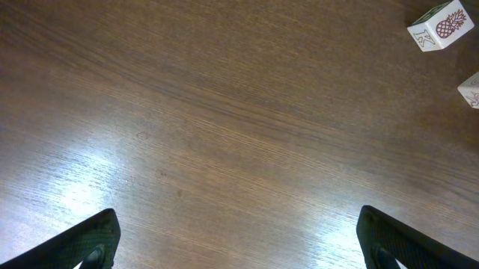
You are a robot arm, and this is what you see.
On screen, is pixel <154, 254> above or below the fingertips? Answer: below
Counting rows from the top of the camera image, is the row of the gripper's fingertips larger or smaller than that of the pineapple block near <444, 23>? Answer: larger
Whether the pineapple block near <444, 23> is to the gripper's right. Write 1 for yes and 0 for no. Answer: 1
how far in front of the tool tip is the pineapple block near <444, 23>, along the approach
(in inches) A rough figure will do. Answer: about 6in
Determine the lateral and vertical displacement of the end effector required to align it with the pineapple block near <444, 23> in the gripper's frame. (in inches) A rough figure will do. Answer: right 7in, up 3in
